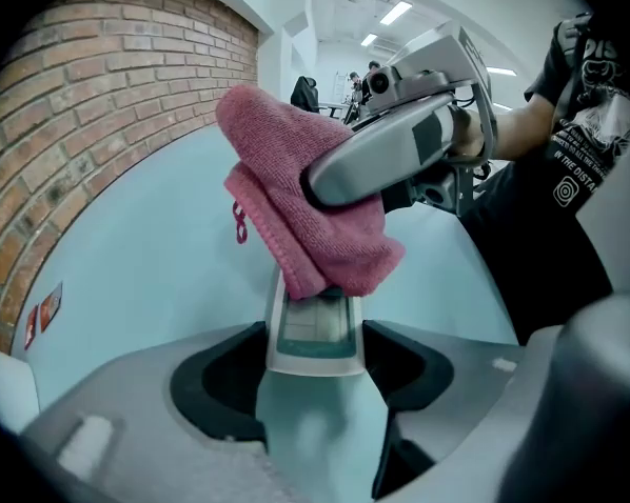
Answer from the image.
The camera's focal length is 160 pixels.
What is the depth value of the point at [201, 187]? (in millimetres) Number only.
198
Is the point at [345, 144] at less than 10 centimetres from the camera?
Yep
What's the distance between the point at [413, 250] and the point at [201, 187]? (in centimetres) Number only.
29.5
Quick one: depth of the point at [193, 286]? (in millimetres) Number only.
110
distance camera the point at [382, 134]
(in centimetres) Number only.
7.1
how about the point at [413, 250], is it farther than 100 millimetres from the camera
Yep
